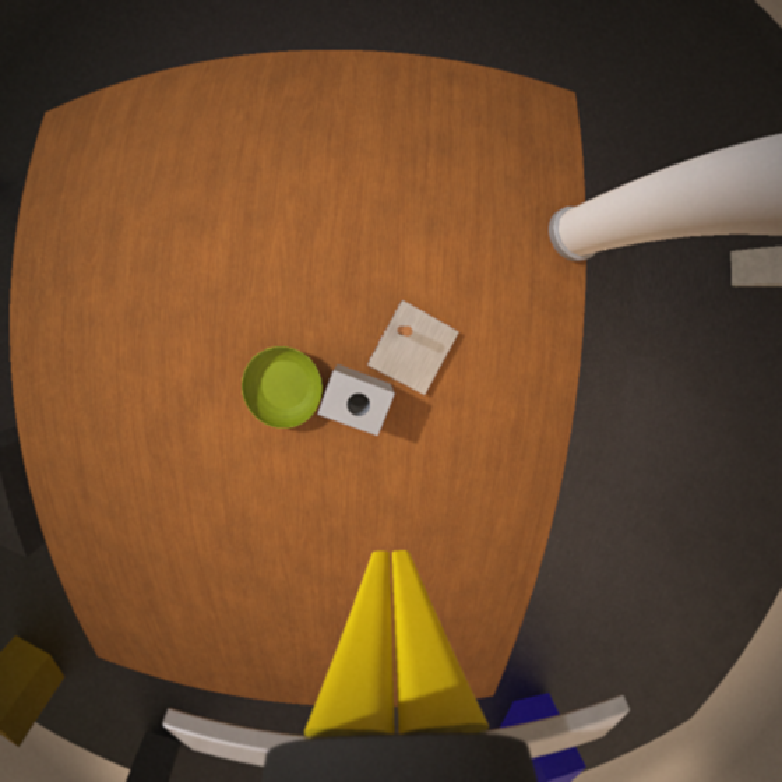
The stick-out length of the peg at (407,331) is 0.063 m.
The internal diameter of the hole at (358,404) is 0.030 m.
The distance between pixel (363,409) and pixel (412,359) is 0.099 m.
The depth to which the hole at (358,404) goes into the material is 0.059 m.
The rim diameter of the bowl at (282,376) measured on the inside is 0.112 m.
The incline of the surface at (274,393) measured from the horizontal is 0 degrees.
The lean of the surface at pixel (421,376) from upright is 90 degrees.
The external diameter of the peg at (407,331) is 0.013 m.
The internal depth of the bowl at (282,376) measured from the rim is 0.027 m.
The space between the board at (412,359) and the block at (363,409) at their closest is 0.010 m.
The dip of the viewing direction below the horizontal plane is 79 degrees.
